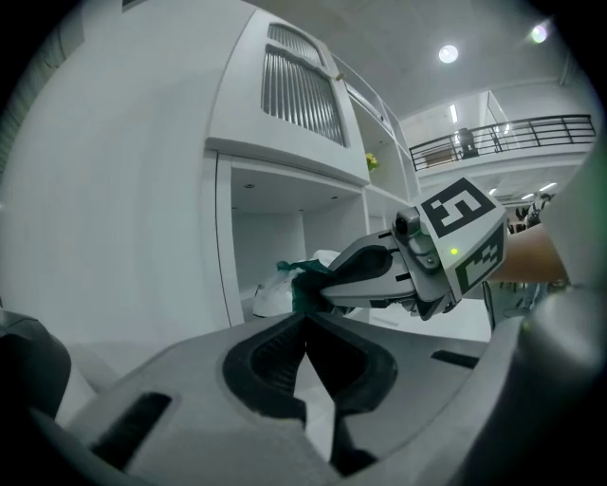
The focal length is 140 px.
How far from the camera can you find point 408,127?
3265 millimetres

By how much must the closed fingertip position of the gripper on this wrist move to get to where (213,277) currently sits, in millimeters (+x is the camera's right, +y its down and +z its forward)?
(-95, -19, 13)

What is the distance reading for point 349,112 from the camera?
0.852 feet

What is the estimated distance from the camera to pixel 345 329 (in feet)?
0.244

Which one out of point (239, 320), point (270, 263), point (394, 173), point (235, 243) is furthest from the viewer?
point (394, 173)

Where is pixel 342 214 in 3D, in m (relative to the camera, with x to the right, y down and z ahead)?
(0.092, -0.065, 0.330)

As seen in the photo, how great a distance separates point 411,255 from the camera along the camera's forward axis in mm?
117

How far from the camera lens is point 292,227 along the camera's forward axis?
1.460ft

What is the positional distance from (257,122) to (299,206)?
233 mm

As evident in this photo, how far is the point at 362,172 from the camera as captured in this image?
0.262 metres

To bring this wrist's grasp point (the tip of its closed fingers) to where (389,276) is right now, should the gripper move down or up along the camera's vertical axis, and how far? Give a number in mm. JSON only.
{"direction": "up", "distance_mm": 21}

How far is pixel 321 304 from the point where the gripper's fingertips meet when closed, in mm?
52

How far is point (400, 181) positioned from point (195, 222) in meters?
0.715

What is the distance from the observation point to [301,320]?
95mm

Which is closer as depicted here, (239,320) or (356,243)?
(239,320)

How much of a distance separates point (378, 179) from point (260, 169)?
647mm

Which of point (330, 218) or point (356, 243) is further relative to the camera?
point (330, 218)

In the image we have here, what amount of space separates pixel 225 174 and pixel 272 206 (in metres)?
0.200

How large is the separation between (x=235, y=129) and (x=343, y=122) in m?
0.237

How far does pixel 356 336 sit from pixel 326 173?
0.220 metres

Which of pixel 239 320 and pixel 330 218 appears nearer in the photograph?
pixel 239 320

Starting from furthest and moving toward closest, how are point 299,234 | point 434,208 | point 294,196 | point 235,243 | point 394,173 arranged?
point 394,173 → point 299,234 → point 235,243 → point 294,196 → point 434,208

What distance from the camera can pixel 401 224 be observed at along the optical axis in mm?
127

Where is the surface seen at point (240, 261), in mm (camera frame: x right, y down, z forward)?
(-165, 50, 353)

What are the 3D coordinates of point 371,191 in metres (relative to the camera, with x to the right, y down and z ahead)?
(0.162, -0.123, 0.315)

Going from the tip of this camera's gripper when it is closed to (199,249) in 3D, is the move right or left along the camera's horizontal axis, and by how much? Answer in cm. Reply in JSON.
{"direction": "left", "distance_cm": 10.7}

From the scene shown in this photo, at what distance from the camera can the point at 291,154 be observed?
0.537 ft
